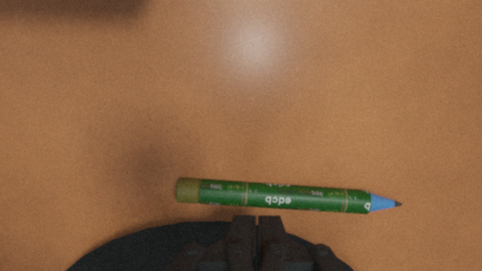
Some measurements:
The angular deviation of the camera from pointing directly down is 21 degrees.
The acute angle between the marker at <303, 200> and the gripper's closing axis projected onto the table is 5 degrees.
